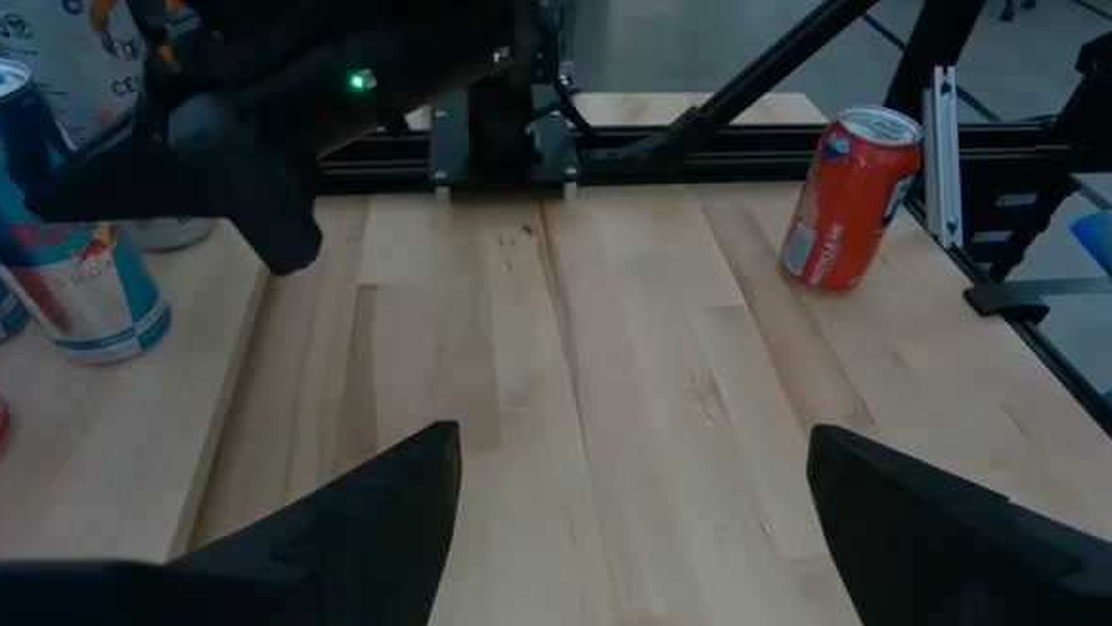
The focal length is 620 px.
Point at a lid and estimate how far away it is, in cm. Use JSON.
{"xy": [873, 123], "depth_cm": 40.0}
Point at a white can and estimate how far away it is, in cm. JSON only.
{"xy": [75, 39], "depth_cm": 30.0}
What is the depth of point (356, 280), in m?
0.44
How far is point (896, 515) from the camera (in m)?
0.08
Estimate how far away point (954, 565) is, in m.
0.07
